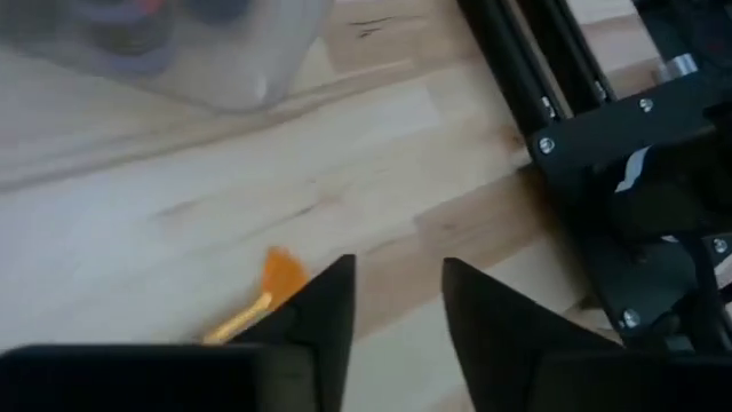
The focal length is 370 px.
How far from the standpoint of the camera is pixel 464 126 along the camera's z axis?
0.753 feet

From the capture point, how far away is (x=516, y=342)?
64 mm

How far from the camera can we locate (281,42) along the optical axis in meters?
0.20

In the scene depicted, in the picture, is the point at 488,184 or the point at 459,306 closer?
the point at 459,306

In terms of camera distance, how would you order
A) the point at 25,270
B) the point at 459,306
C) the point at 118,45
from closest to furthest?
1. the point at 459,306
2. the point at 25,270
3. the point at 118,45

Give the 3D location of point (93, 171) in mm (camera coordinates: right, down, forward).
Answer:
(-115, -16, 155)

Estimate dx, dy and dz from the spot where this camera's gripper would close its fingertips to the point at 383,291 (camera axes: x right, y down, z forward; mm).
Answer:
(-2, 23, 78)

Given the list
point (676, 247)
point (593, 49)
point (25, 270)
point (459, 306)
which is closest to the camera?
point (459, 306)

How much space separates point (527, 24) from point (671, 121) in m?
0.12

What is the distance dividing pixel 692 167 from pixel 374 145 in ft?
0.51

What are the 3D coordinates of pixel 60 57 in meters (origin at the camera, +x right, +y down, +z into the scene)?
(-0.132, -0.065, 0.159)

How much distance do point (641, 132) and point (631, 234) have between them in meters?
0.09

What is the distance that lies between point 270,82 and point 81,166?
92 mm

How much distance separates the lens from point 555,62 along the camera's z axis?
0.840 feet

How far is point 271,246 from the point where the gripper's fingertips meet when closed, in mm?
85

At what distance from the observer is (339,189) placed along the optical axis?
0.629ft

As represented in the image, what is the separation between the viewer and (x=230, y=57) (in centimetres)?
18.6

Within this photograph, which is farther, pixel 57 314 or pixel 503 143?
pixel 503 143

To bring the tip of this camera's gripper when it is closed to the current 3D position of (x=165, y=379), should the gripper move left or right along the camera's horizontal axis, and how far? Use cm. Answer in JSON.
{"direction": "left", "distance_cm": 3.0}

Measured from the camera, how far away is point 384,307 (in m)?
0.19

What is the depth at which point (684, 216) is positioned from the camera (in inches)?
6.94

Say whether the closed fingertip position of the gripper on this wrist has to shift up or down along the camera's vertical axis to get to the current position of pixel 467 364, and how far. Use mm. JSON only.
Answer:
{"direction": "down", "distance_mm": 18}

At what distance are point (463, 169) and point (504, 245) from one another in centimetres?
5.1

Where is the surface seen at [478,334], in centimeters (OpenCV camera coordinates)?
(2.4, 2.7, 8.0)

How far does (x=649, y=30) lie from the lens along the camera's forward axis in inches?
12.94

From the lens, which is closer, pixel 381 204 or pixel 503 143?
pixel 381 204

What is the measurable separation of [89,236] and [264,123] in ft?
0.29
